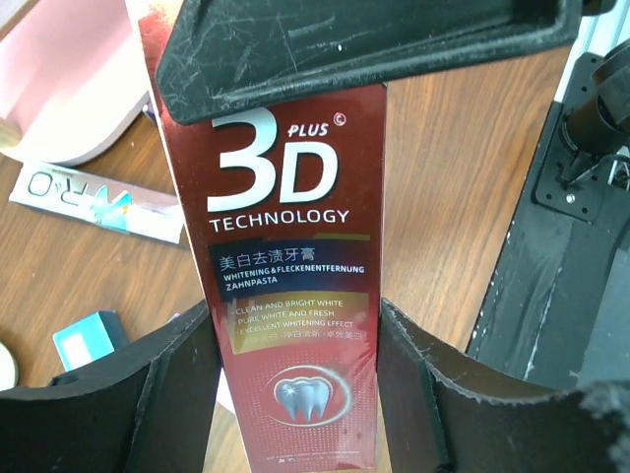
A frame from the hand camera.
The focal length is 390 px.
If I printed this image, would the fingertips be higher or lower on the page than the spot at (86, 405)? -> The fingertips are higher in the image.
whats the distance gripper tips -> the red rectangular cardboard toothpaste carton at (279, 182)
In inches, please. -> It measures 2 inches.
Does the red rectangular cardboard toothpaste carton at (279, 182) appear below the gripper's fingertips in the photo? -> No.
